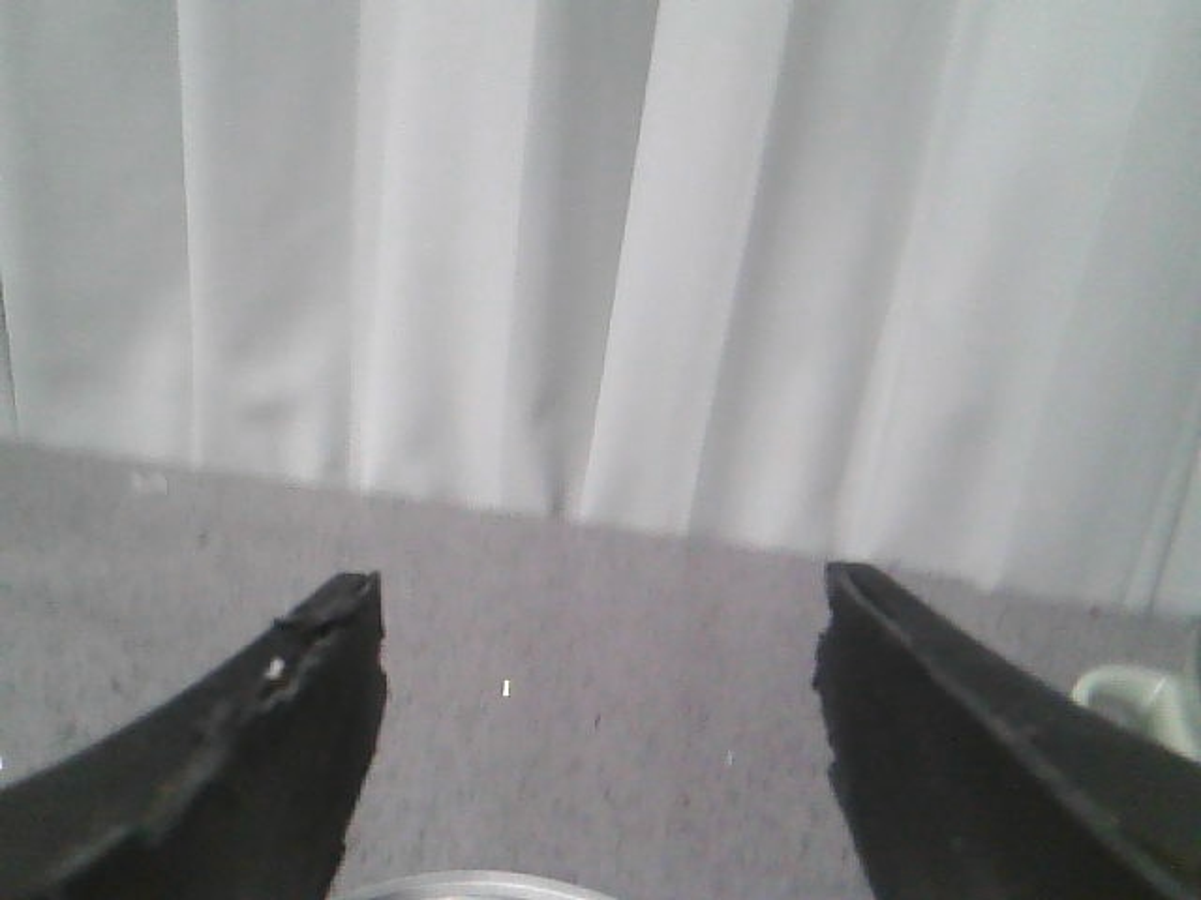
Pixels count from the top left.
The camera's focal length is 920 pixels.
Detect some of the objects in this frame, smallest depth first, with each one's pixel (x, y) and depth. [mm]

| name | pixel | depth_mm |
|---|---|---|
| white mug | [1162, 707] | 309 |
| white curtain | [916, 284] | 567 |

